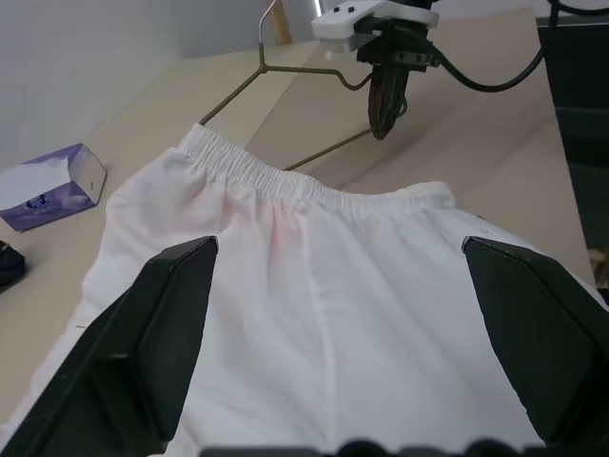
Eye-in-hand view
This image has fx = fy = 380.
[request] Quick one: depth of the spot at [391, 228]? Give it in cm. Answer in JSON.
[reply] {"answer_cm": 32}
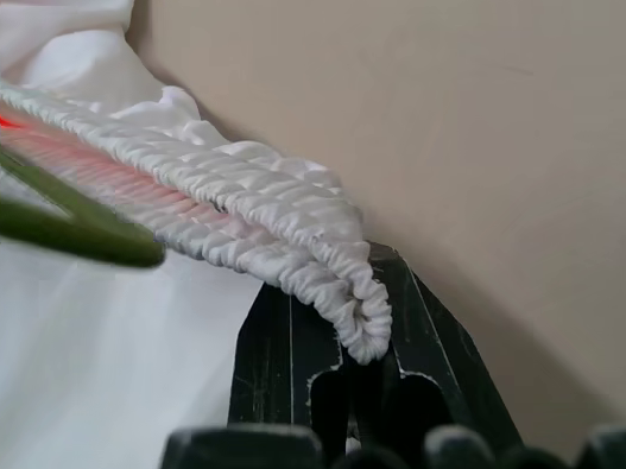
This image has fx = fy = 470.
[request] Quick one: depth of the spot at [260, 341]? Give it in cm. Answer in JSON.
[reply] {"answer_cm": 6}
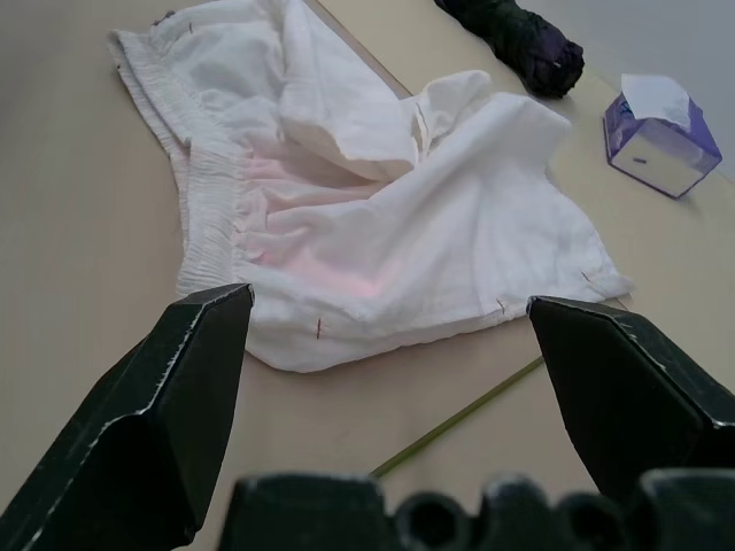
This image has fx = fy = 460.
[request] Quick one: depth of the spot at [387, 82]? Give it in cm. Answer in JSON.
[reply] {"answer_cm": 43}
